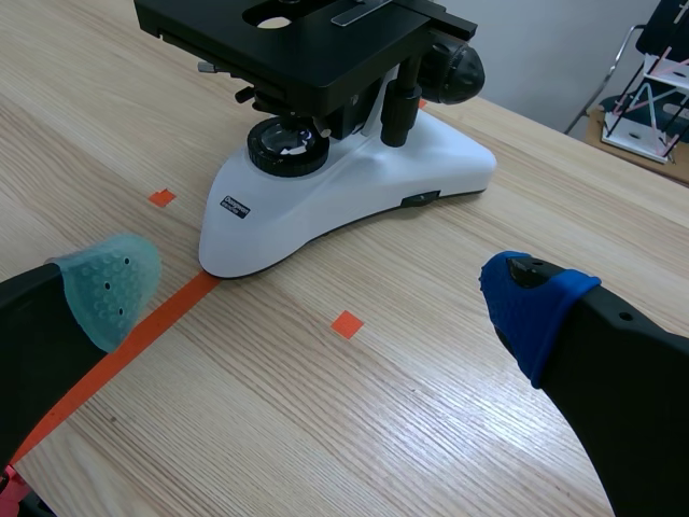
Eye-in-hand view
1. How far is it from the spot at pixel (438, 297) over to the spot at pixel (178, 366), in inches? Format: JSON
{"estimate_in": 8.3}
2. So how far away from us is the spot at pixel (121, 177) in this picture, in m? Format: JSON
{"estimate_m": 0.405}
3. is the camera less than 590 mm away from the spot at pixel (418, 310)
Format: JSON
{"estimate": true}
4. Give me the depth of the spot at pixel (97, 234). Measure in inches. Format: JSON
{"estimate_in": 14.2}
